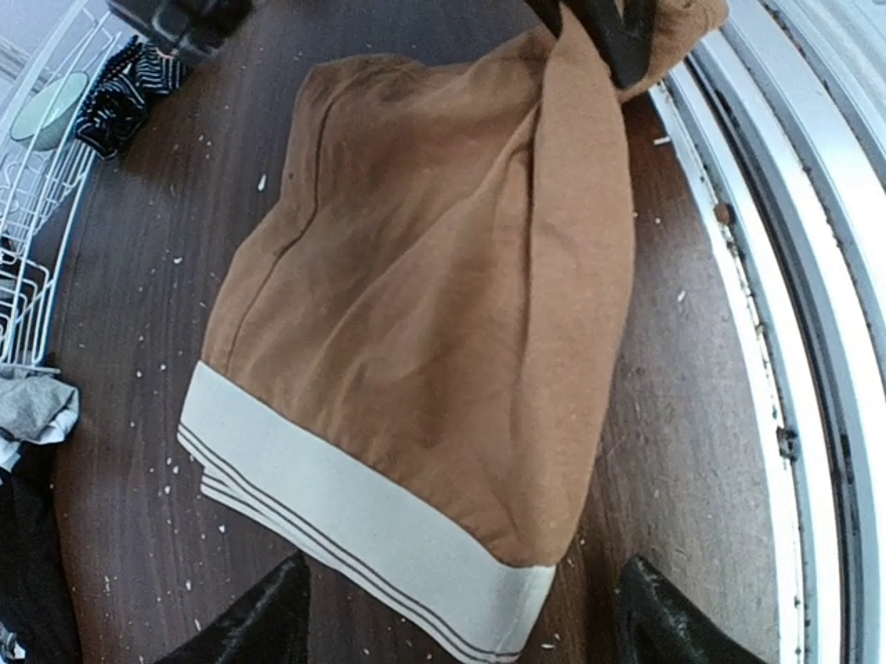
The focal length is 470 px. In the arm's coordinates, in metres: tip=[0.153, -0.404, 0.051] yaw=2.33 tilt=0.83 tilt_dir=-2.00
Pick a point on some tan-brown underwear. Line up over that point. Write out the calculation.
Tan-brown underwear: pixel (431, 305)
Spot straight below the gripper: (503, 564)
Gap right in the image ≈ -0.018 m
Gap up in the image ≈ 0.076 m
Image right, in the arm's axes = (cos(yaw), sin(yaw)) = (cos(2.33), sin(2.33)) = (-0.688, 0.725)
Image up, in the arm's axes = (-sin(yaw), cos(yaw)) = (-0.725, -0.688)
Move = gap right × image right + gap up × image up = -0.018 × (-0.688, 0.725) + 0.076 × (-0.725, -0.688) = (-0.043, -0.065) m
New position = tip + move = (0.153, -0.404) + (-0.043, -0.065) = (0.110, -0.469) m
Length of the move = √((-0.043)² + (-0.065)²) = 0.078 m
Lined up to begin with (within 0.02 m)? 0.078 ≥ 0.02, so no
